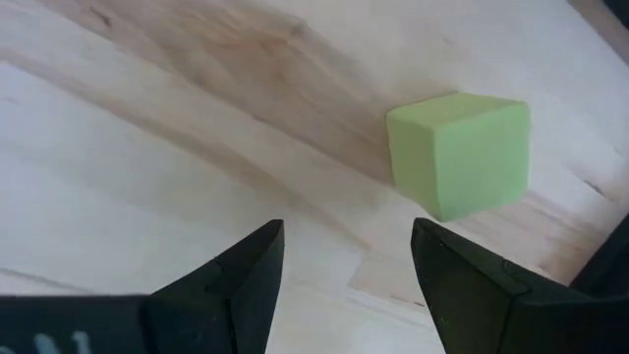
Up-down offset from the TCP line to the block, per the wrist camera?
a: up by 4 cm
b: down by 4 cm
a: up by 4 cm
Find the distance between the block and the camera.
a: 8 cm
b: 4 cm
a: 8 cm
